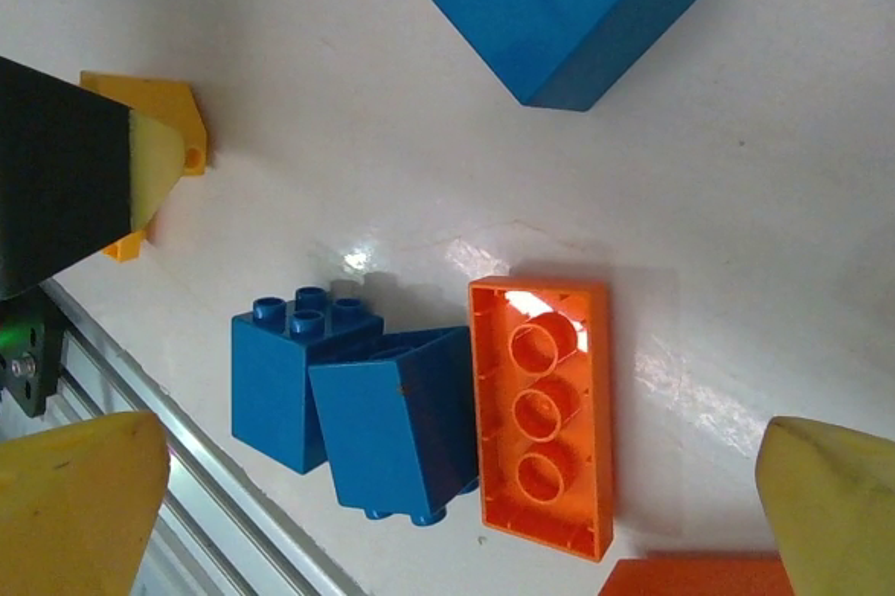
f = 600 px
[request] If the block near 394,404 is going to bump into the red-orange lego near 540,330 by moving sideways, it has to move which way in the picture, left or right?
[reply] right
[request] A guess about which side of the red-orange lego near 540,330 the block near 394,404 is on turned out incorrect. Which side was guessed, left or right?
[reply] right
